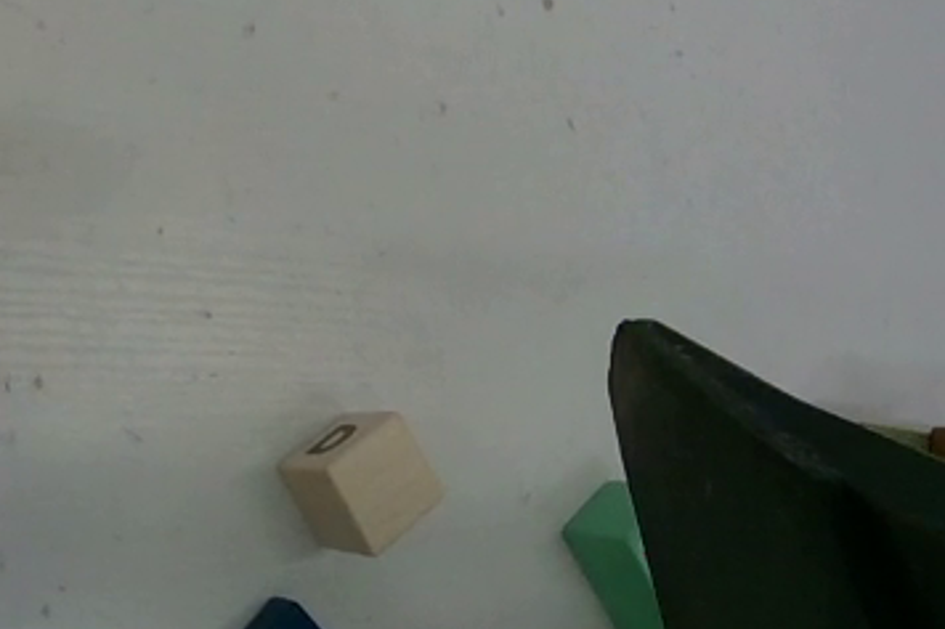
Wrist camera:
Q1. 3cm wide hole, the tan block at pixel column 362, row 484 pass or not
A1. nope

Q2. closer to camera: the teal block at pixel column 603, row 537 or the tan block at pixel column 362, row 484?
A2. the tan block

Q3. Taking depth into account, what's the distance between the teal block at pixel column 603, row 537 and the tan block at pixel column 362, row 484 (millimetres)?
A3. 103mm

